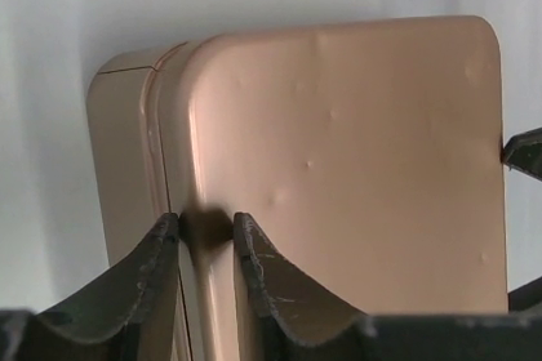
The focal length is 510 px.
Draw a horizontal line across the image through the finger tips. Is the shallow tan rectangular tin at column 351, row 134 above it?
Yes.
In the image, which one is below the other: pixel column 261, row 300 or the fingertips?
Pixel column 261, row 300 appears below the fingertips in the image.
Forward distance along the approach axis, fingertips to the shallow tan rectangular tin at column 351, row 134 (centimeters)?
The shallow tan rectangular tin at column 351, row 134: 4 centimeters.
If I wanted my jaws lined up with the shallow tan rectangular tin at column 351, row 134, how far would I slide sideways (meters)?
Best guess: 0.05 meters to the right.
